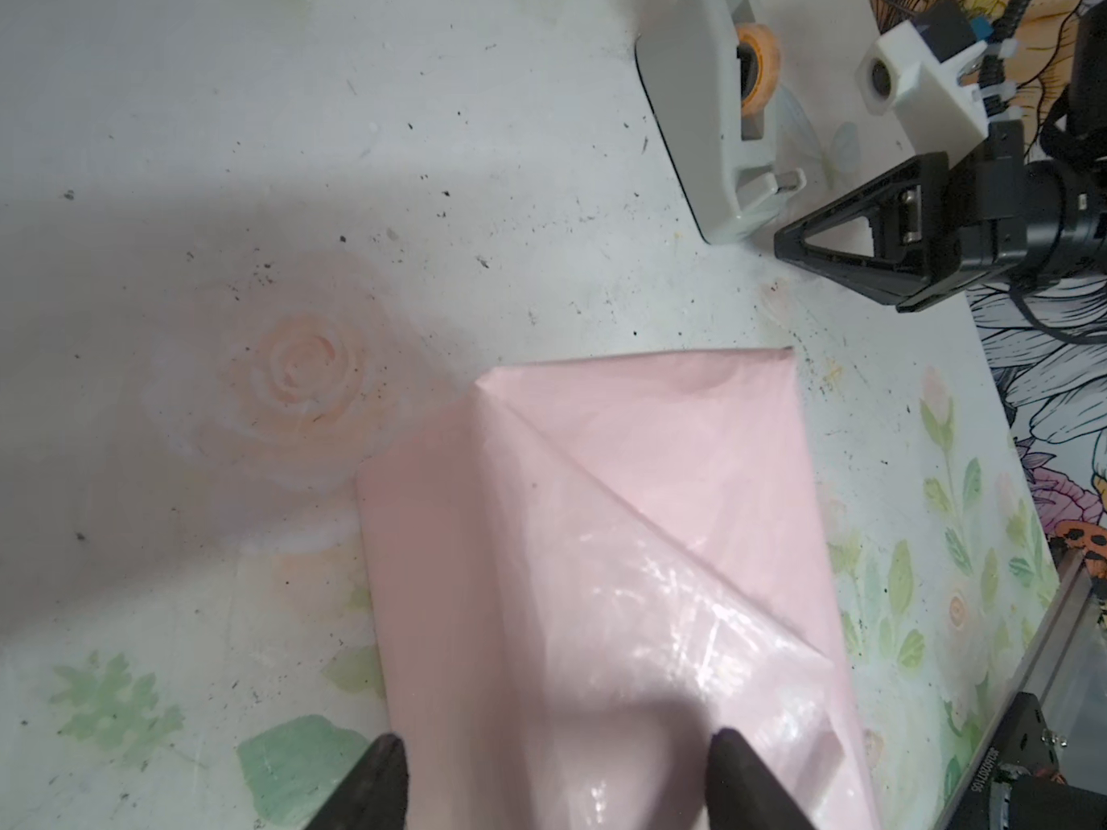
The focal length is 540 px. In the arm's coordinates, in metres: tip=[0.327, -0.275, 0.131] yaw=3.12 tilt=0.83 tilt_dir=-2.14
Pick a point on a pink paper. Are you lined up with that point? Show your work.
Pink paper: at (604, 601)
Spot straight below the gripper: (556, 770)
Gap right in the image ~ 0.000 m
Gap up in the image ~ 0.027 m
Image right, in the arm's axes = (cos(yaw), sin(yaw)) = (cos(3.12), sin(3.12)) = (-1.000, 0.022)
Image up, in the arm's axes = (-sin(yaw), cos(yaw)) = (-0.022, -1.000)
Move = gap right * image right + gap up * image up = 0.000 * (-1.000, 0.022) + 0.027 * (-0.022, -1.000) = (-0.001, -0.027) m
Goal = tip + move = (0.327, -0.275) + (-0.001, -0.027) = (0.326, -0.302) m
Length of the move = sqrt((-0.001)**2 + (-0.027)**2) = 0.027 m
Lined up (within 0.02 m)? 0.027 >= 0.02, so no
